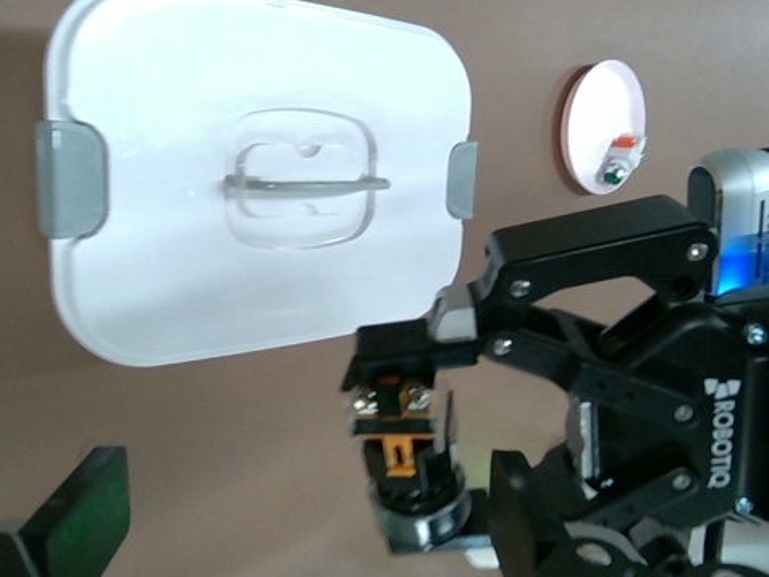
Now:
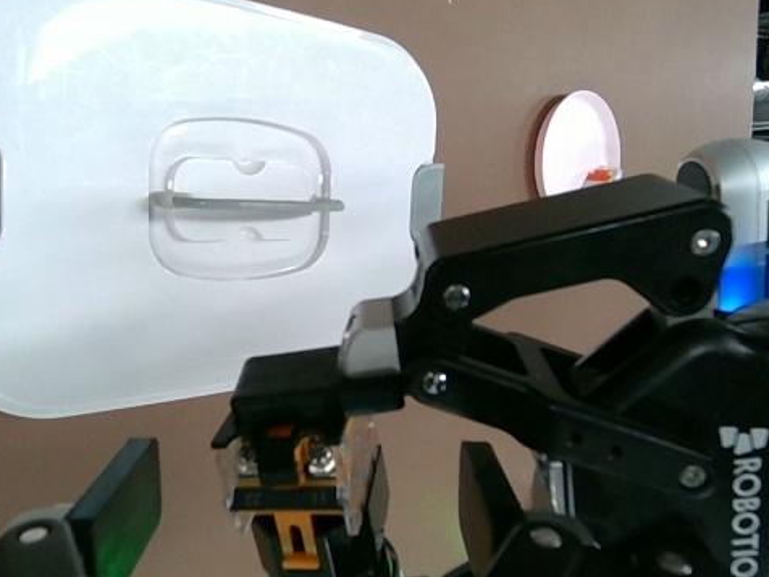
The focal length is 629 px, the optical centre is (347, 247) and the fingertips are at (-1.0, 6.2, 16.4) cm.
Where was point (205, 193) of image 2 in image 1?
[272, 176]
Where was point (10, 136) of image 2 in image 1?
[115, 132]
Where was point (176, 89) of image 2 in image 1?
[247, 85]
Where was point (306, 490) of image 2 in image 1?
[407, 421]
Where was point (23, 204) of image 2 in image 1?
[126, 189]
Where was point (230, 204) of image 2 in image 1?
[293, 186]
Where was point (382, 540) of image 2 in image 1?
[455, 459]
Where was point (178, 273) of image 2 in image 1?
[249, 245]
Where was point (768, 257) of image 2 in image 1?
[759, 246]
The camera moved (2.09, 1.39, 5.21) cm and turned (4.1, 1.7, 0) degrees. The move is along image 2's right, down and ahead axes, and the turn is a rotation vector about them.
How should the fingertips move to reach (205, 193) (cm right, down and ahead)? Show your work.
Same point in image 1: (272, 176)
Lens distortion: small
With the camera's turn undone = (272, 176) rotated by (-4.1, -1.7, 0) degrees = (253, 221)
Parallax in x = 253 − 205 = 48 px
Pixels from centre = 253 − 347 = -94 px
Depth = (focal length × move right − pixels from centre × move ahead) ÷ parallax = (629 × 2.09 − (-94) × 5.21) ÷ 48 = (1314.61 − (-489.74)) ÷ 48 = 1804.35 ÷ 48 = 37.6 cm
Right of the camera = (x − centre x) × depth ÷ focal length = (205 − 347) × 37.6 ÷ 629 = -8.5 cm
Down from the camera = (y − centre y) × depth ÷ focal length = (193 − 247) × 37.6 ÷ 629 = -3.2 cm
Offset = (right, down, depth) − fingertips = (-8.5, -3.2, 37.6) − (-1.0, 6.2, 16.4) = (-7.5, -9.4, 21.2) cm
Would closing now pinch that exact spot? no
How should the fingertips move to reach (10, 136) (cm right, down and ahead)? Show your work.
Same point in image 1: (115, 132)
Lens distortion: small
With the camera's turn undone = (115, 132) rotated by (-4.1, -1.7, 0) degrees = (96, 177)
Parallax in x = 96 − 10 = 86 px
Pixels from centre = 96 − 347 = -251 px
Depth = (focal length × move right − pixels from centre × move ahead) ÷ parallax = (629 × 2.09 − (-251) × 5.21) ÷ 86 = (1314.61 − (-1307.71)) ÷ 86 = 2622.32 ÷ 86 = 30.5 cm
Right of the camera ≈ -16.5 cm
Down from the camera ≈ -5.4 cm
Offset = (right, down, depth) − fingertips = (-16.5, -5.4, 30.5) − (-1.0, 6.2, 16.4) = (-15.5, -11.6, 14.1) cm
Would closing now pinch that exact spot? no
